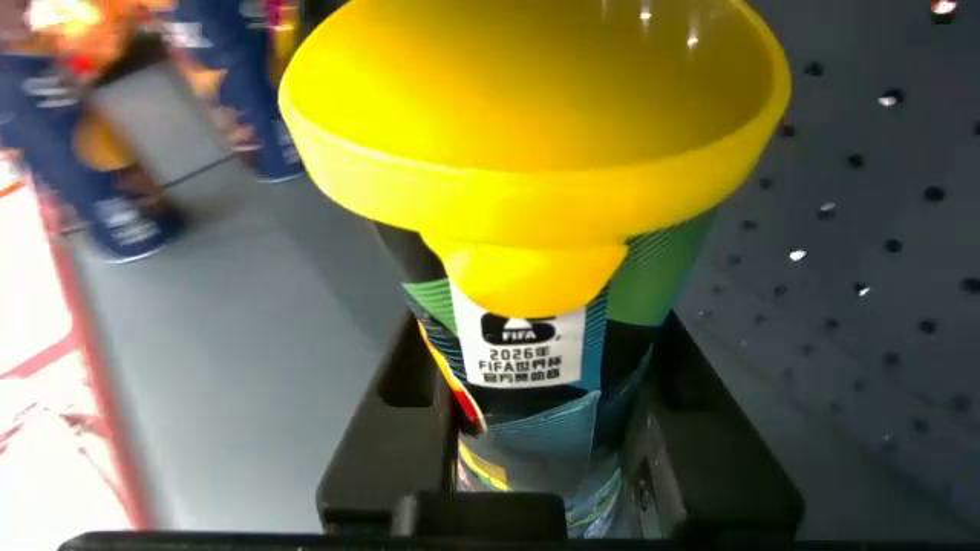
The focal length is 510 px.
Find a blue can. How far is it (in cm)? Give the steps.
Pixel: (72, 153)
Edges: (41, 184), (107, 129)
Apparent span = sqrt((107 - 41)^2 + (184 - 129)^2) = 86 px
Physical span: about 5.1 cm
Distance from the camera = focal length * physical span / apparent span = 510 * 5.1 / 86 = 30.2 cm
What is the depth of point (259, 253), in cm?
36.6
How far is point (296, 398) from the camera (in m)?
0.289
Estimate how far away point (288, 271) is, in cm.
35.2
